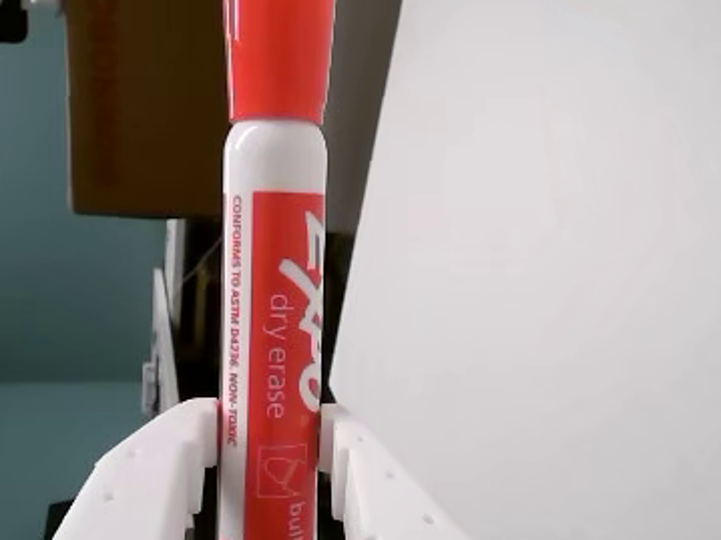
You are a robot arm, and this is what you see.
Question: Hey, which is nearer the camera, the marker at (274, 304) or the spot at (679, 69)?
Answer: Closer: the marker at (274, 304)

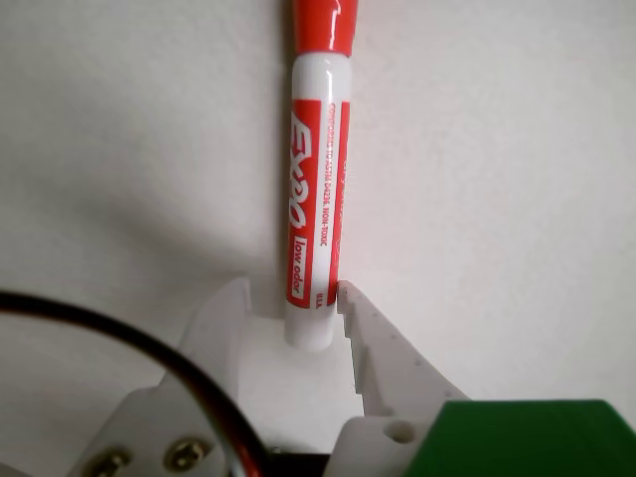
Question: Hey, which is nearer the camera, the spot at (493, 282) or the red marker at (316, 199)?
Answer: Closer: the red marker at (316, 199)

